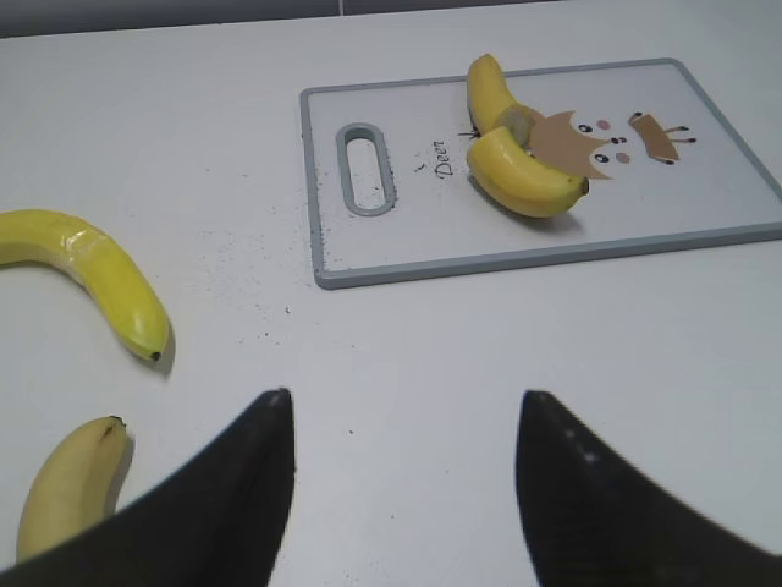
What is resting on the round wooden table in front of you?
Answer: The table isn't round or wooden; it's a flat white surface.
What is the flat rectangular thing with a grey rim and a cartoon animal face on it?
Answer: It looks like a cutting board with a deer printed on it.
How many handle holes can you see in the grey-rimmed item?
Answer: There is one handle hole.
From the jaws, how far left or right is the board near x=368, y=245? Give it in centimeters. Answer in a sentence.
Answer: Laterally, the board near x=368, y=245 lies away from the gripper tips by 2 centimetres to the left.
